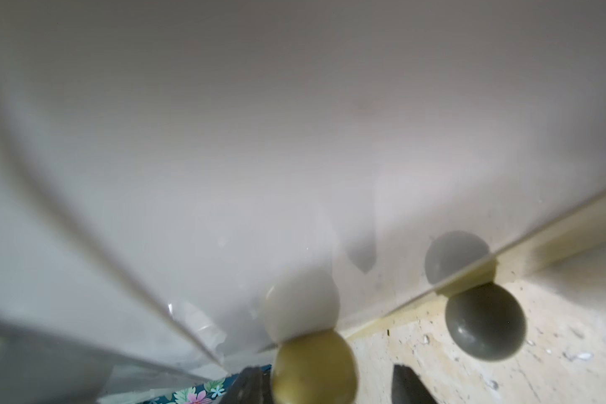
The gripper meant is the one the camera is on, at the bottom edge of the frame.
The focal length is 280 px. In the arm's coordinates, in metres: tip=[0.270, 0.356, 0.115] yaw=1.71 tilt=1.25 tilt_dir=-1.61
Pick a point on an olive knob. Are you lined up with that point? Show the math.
Olive knob: pixel (314, 379)
Where the gripper would land, going straight down: (457, 342)
Offset right in the image ≈ 0.007 m (as if seen from straight overhead; perspective puts the point's pixel left of the landing spot)
Offset up in the image ≈ 0.010 m (as if seen from straight overhead; perspective puts the point's pixel below the landing spot)
Image right, in the arm's axes = (cos(yaw), sin(yaw)) = (cos(1.71), sin(1.71)) = (-0.139, 0.990)
Image up, in the arm's axes = (-sin(yaw), cos(yaw)) = (-0.990, -0.139)
Move = offset right × image right + offset up × image up = 0.007 × (-0.139, 0.990) + 0.010 × (-0.990, -0.139) = (-0.011, 0.006) m
Target = tip + move = (0.270, 0.356) + (-0.011, 0.006) = (0.259, 0.362) m
Distance to move = √((-0.011)² + 0.006²) = 0.013 m
Lined up (within 0.02 m)? 0.013 < 0.02, so yes
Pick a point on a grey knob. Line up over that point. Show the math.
Grey knob: pixel (485, 323)
Where the gripper would land, going straight down: (457, 342)
Offset right in the image ≈ 0.007 m
Offset up in the image ≈ 0.013 m
Image right, in the arm's axes = (cos(yaw), sin(yaw)) = (cos(1.71), sin(1.71)) = (-0.139, 0.990)
Image up, in the arm's axes = (-sin(yaw), cos(yaw)) = (-0.990, -0.139)
Move = offset right × image right + offset up × image up = 0.007 × (-0.139, 0.990) + 0.013 × (-0.990, -0.139) = (-0.014, 0.005) m
Target = tip + move = (0.270, 0.356) + (-0.014, 0.005) = (0.256, 0.361) m
Distance to move = √((-0.014)² + 0.005²) = 0.015 m
Lined up before the move (within 0.02 m)? 0.015 < 0.02, so yes
